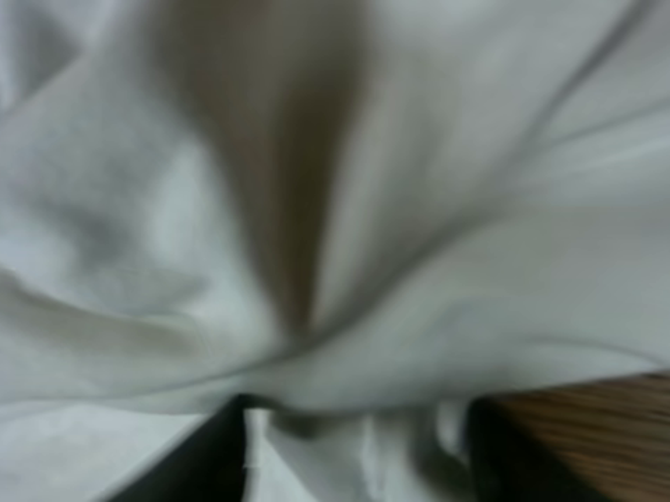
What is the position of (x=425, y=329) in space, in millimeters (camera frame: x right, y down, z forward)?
(17, 15, 84)

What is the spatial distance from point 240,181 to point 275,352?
0.117ft

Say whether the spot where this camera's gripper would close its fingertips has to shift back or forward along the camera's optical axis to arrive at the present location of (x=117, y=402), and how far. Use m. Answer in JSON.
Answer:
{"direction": "forward", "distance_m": 0.026}

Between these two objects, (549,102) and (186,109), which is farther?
(186,109)

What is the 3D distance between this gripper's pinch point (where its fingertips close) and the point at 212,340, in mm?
37

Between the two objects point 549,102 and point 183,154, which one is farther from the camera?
point 183,154

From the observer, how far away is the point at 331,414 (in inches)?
3.83

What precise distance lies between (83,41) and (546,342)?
0.106 m

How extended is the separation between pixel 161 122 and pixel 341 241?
0.139 ft

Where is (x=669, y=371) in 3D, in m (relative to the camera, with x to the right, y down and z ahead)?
(0.061, 0.022, 0.078)

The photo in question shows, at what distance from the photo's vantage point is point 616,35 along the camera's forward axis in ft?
0.198

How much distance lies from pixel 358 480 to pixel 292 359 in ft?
0.105

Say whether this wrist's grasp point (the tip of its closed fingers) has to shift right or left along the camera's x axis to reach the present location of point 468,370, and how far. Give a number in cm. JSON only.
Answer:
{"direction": "right", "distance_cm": 1.8}

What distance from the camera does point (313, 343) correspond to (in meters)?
0.093

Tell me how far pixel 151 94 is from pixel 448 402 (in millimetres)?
83

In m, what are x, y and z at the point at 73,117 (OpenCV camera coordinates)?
(-0.054, -0.028, 0.098)

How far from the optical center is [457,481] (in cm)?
9.3

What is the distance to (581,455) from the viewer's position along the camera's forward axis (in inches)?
3.49

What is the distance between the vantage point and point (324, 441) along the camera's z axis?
0.100 metres

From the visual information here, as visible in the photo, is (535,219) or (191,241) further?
(191,241)

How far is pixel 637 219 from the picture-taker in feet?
0.220

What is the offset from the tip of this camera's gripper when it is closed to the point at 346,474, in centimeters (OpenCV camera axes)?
(-0.4, 1.5, 0.6)

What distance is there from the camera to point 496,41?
0.216 ft

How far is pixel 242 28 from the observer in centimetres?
8.1

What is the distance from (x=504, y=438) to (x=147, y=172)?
84 mm
